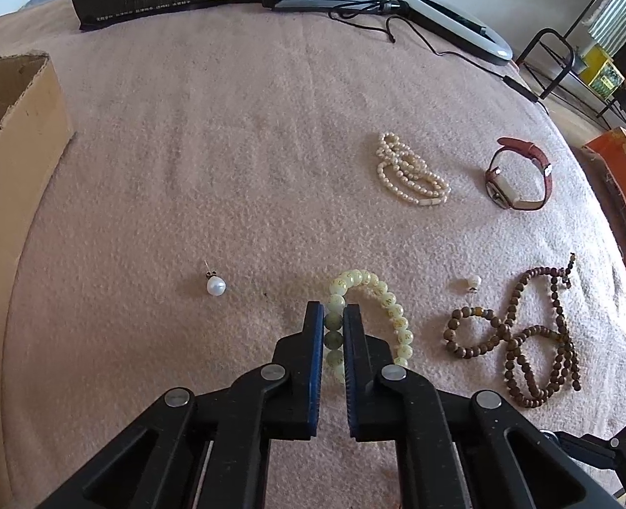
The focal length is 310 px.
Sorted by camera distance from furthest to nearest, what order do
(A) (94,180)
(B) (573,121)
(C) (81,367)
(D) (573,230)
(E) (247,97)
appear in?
(B) (573,121)
(D) (573,230)
(E) (247,97)
(A) (94,180)
(C) (81,367)

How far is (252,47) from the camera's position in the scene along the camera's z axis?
0.734 feet

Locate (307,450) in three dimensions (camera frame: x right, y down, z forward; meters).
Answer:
(-0.004, 0.089, 0.121)

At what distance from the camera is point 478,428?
0.059 m

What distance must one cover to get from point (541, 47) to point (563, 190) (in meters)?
2.046

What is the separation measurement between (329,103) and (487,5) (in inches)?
74.01

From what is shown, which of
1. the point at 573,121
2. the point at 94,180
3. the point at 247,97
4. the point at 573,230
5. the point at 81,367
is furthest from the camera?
the point at 573,121

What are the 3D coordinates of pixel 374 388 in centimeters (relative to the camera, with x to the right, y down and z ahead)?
(1.6, 3.7, 7.8)

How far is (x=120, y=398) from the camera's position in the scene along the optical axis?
109 millimetres

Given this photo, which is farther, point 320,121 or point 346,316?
point 320,121

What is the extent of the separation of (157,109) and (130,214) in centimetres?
8.2

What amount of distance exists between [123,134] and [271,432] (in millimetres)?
187

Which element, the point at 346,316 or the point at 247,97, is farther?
the point at 247,97

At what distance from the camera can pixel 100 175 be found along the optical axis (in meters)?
0.146

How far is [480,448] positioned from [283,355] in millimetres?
63

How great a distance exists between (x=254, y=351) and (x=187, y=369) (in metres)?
0.032

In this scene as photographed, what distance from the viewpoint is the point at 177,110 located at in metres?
0.177

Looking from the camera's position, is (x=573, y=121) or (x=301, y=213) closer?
(x=301, y=213)

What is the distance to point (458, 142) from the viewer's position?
232 mm

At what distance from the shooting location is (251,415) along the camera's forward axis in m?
0.066

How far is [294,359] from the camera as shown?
0.291ft

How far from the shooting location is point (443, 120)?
0.788ft

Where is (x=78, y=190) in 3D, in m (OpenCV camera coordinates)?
(-0.138, -0.034, 0.139)
